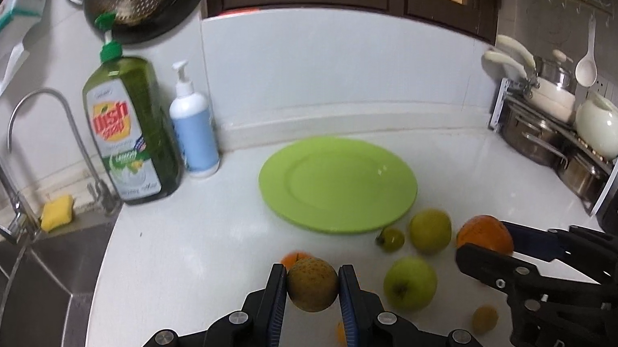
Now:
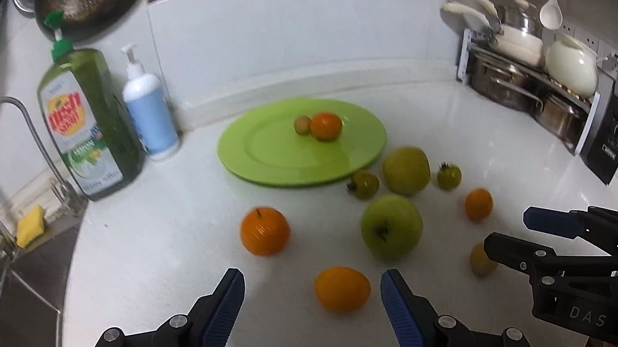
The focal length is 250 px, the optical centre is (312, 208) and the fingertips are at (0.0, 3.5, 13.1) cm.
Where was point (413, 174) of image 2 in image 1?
[436, 236]
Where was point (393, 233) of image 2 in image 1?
[411, 292]
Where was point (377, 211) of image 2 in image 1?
[400, 271]
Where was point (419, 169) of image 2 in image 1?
[441, 232]
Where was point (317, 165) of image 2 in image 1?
[351, 213]
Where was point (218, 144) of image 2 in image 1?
[259, 175]
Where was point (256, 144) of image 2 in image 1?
[295, 180]
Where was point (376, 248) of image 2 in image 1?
[393, 304]
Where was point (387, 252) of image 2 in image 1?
[402, 307]
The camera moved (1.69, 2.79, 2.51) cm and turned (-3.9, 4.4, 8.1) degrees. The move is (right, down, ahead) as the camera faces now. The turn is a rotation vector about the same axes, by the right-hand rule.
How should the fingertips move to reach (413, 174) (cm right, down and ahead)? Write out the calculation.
Same point in image 1: (436, 236)
Lens distortion: too large to triangulate
Depth ~ 22.1 cm
Right of the camera ~ 9.6 cm
Down from the camera ~ -3.2 cm
From the fingertips = (right, down, depth) - fingertips = (9.6, -3.2, 22.1) - (0.0, 3.5, 13.1) = (9.6, -6.7, 9.0) cm
Would closing now pinch that exact spot? no
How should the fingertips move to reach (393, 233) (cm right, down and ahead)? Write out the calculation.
Same point in image 1: (411, 292)
Lens distortion: too large to triangulate
Depth ~ 17.3 cm
Right of the camera ~ 5.9 cm
Down from the camera ~ 1.8 cm
From the fingertips = (right, down, depth) - fingertips = (5.9, 1.8, 17.3) - (0.0, 3.5, 13.1) = (5.9, -1.7, 4.2) cm
Would closing now pinch that exact spot? no
